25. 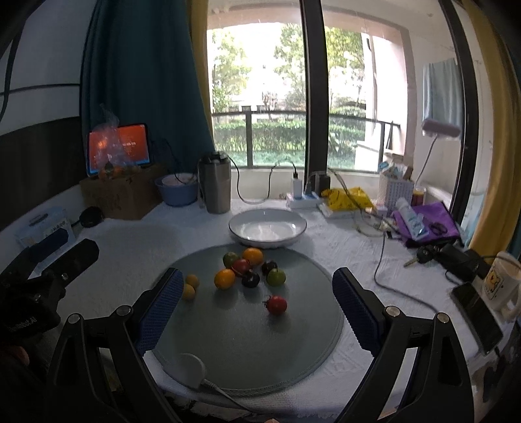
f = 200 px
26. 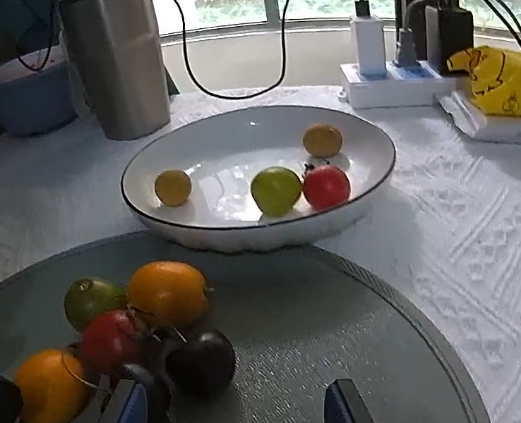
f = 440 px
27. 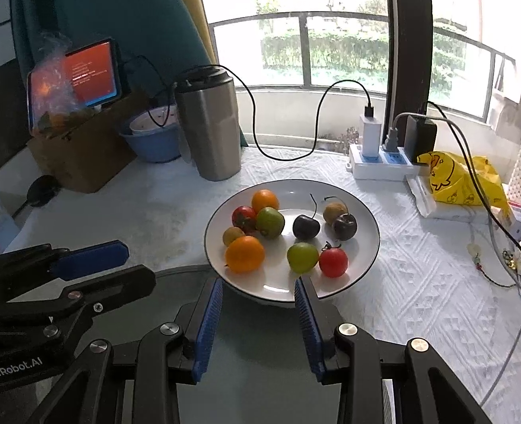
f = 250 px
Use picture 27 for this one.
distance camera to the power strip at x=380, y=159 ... 13.3 inches
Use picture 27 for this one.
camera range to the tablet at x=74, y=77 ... 14.7 inches
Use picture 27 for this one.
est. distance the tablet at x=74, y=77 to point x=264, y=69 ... 65.0 inches
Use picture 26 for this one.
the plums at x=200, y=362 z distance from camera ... 6.3 inches
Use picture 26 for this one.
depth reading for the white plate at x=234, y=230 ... 8.2 inches
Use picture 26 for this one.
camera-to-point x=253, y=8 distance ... 73.3 inches
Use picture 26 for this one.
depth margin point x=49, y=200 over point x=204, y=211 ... 2.3 inches
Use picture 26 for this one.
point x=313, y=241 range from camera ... 9.6 inches
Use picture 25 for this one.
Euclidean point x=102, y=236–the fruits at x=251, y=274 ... 17.5 inches
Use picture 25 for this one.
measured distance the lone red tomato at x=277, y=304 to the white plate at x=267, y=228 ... 10.0 inches
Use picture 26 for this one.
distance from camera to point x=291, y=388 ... 6.6 inches
